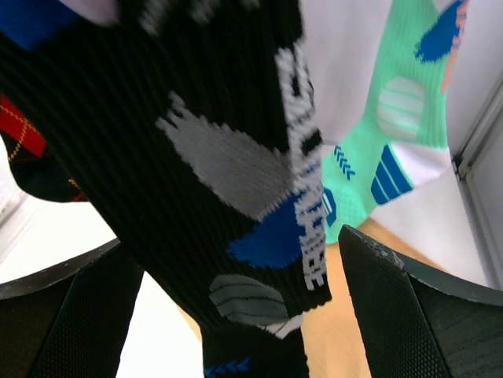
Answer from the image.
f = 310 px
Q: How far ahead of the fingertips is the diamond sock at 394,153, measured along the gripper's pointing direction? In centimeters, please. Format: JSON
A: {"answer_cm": 12.2}
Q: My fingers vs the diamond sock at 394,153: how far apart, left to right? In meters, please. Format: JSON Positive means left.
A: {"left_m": -0.132}
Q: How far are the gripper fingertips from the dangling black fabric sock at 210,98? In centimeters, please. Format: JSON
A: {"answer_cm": 9.1}
